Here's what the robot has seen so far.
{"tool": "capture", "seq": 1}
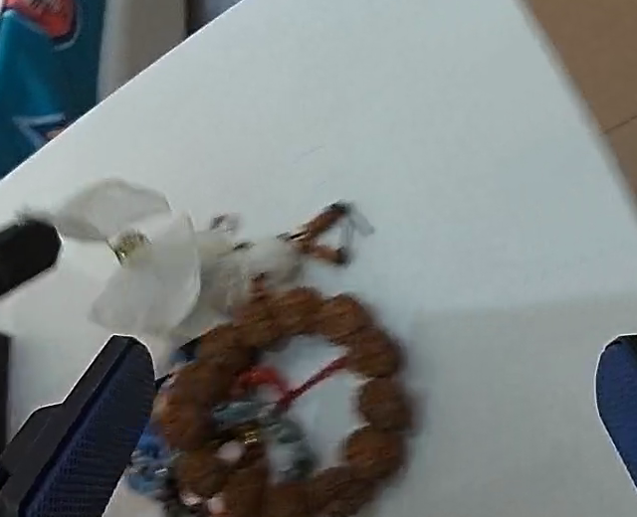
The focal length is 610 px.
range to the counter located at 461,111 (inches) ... 8.8
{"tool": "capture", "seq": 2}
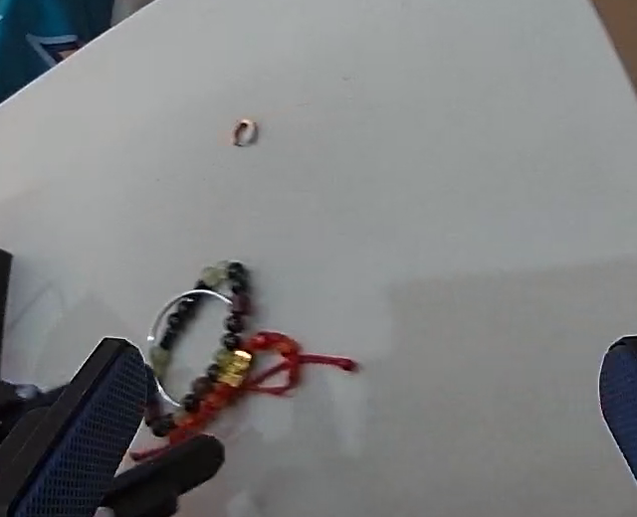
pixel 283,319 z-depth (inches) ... 9.2
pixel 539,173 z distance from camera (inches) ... 7.6
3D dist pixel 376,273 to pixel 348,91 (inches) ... 3.2
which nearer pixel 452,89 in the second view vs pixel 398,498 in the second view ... pixel 398,498 in the second view
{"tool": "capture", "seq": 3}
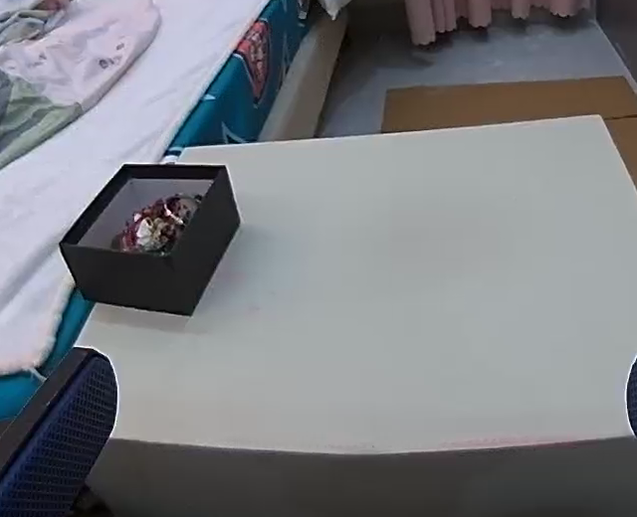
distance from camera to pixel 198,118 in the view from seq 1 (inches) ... 12.4
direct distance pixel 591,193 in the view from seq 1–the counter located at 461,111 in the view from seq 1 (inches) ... 2.5
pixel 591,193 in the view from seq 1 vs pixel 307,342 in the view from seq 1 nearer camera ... pixel 591,193 in the view from seq 1
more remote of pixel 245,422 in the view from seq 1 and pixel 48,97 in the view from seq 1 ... pixel 48,97 in the view from seq 1
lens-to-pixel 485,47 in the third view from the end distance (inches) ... 8.9
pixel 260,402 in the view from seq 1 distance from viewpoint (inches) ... 8.8
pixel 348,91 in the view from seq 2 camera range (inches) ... 9.8
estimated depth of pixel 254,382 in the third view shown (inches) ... 15.6
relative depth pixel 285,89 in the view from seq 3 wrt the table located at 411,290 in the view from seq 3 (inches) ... 28.5
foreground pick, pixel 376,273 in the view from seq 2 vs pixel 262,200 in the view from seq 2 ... pixel 376,273 in the view from seq 2
